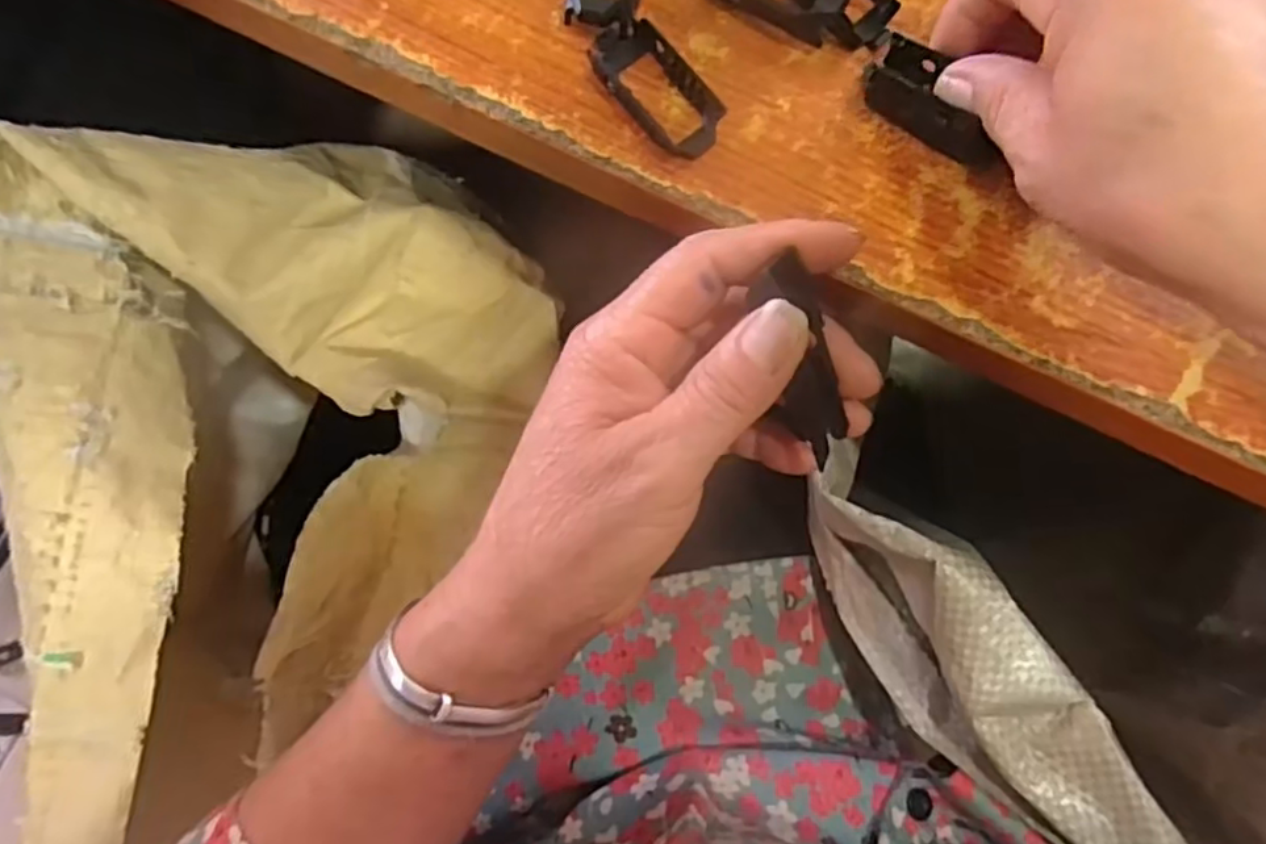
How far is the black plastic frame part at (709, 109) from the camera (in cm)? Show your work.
Edge pixels: (603, 29), (711, 146)
True span ≈ 5.1 cm
Apparent span = √((711 − 603)² + (146 − 29)²) = 159 px
Focal length ≈ 800 px
Distance = focal length × true span ÷ apparent span = 800 × 5.1 ÷ 159 = 25.7 cm
